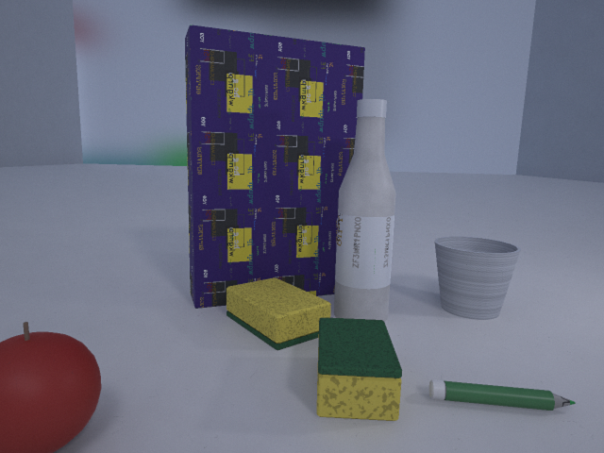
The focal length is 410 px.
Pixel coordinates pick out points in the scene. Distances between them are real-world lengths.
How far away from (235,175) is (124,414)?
26.1 centimetres

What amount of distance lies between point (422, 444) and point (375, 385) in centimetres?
4.4

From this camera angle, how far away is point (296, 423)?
0.897ft

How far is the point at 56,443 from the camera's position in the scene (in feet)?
0.74

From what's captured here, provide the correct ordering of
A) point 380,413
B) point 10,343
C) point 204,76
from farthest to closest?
1. point 204,76
2. point 380,413
3. point 10,343

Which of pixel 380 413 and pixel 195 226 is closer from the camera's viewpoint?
pixel 380 413

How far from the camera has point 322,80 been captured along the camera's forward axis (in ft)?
1.55

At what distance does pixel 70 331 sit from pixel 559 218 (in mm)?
1353

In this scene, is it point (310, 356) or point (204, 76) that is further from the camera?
point (204, 76)

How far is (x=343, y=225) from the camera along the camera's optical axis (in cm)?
43.0

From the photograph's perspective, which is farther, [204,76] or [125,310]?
[125,310]

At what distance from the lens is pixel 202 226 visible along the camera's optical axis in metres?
0.45

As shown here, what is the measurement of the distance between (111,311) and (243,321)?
15.3 cm

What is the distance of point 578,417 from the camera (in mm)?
287

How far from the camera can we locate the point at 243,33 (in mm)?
434

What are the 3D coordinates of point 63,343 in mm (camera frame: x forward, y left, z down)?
(241, 139, 68)

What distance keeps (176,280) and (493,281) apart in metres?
0.40

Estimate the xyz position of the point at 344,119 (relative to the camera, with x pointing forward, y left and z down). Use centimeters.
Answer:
(49.1, -5.1, -12.7)

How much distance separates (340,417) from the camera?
0.28 m

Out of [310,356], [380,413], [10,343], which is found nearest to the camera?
[10,343]

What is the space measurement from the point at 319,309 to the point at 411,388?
0.11 m

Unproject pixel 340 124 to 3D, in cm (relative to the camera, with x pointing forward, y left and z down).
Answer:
(49.0, -4.5, -12.1)

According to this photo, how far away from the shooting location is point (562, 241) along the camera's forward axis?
36.17 inches
